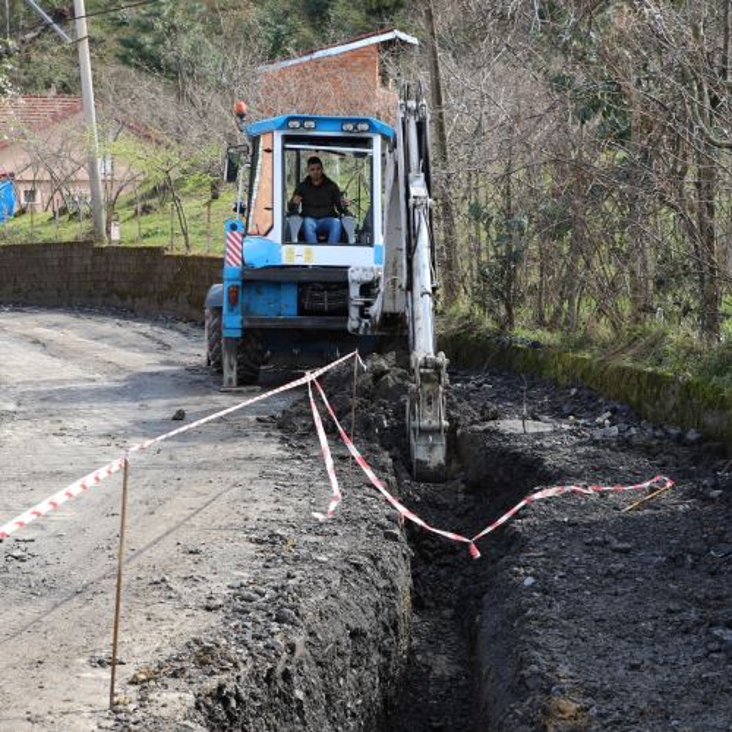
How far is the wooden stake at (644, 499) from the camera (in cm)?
928.1
